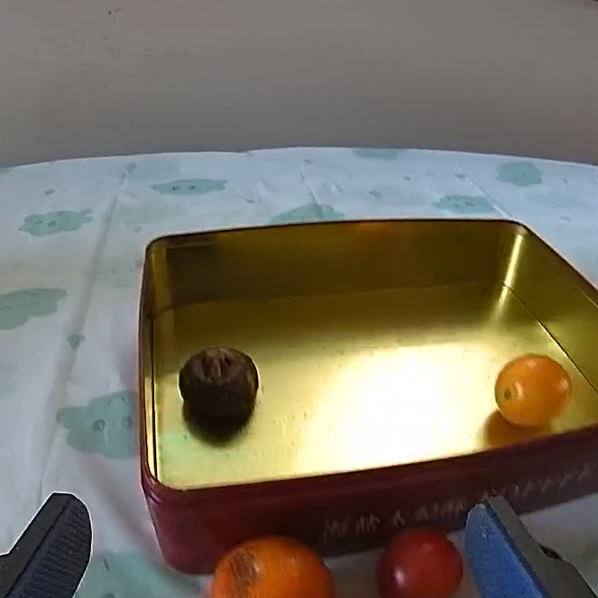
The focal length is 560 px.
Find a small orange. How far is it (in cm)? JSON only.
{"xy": [271, 597], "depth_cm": 16.2}
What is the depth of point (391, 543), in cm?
18.9
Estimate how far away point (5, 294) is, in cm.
34.8
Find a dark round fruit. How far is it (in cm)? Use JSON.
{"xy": [220, 377], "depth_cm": 25.3}
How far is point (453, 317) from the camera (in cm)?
33.4
